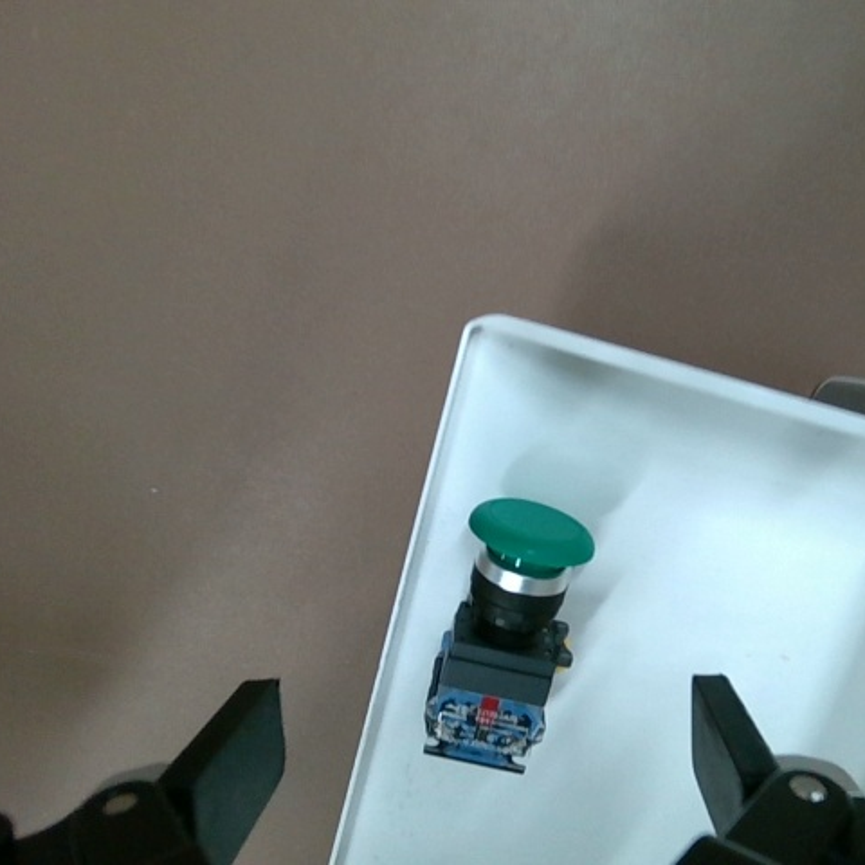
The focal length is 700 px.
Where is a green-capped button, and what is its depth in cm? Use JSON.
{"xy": [534, 539], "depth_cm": 19.9}
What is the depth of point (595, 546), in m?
0.226
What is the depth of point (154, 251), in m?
0.287
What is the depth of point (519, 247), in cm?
29.0
